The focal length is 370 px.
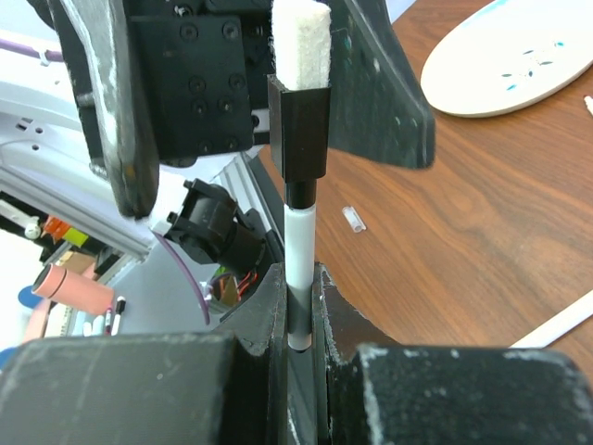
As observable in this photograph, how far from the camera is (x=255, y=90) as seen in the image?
0.498 feet

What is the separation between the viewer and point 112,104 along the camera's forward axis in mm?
70

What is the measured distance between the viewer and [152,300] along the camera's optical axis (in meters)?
0.662

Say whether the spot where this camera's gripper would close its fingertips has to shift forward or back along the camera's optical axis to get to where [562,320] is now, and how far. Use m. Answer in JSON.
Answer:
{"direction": "forward", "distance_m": 0.120}

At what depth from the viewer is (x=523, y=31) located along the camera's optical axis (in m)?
0.436

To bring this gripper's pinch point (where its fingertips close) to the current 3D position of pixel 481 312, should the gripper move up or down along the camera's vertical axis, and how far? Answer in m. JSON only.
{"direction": "down", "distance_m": 0.055}

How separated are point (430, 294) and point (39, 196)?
647mm

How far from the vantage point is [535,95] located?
37.2 cm

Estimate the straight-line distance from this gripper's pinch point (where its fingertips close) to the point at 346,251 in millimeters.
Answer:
299

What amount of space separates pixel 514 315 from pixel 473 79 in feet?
0.981

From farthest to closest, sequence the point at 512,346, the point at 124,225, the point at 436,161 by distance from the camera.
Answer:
the point at 124,225, the point at 436,161, the point at 512,346

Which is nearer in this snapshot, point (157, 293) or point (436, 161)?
point (436, 161)

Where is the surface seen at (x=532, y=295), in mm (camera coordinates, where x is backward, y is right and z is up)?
(-295, 187, -55)

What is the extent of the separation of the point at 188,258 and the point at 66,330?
414 millimetres

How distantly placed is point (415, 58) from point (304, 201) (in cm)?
55.1

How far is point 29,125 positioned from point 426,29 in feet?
1.847

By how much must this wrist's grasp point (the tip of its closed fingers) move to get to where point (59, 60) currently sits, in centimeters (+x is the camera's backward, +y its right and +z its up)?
(-11.7, -18.0, 14.2)

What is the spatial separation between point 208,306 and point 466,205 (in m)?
0.380

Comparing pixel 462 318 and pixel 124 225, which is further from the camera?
pixel 124 225

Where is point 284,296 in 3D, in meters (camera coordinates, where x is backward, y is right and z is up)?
(-0.107, -0.006, -0.020)

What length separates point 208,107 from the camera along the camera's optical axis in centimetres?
13.9

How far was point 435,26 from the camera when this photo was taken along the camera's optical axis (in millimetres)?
570

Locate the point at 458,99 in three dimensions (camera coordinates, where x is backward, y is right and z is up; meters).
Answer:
(-0.443, 0.189, 0.157)

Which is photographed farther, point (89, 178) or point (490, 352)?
point (89, 178)

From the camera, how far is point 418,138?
79mm

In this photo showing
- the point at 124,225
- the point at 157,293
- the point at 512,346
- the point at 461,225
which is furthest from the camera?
the point at 124,225

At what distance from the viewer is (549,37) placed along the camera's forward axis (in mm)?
407
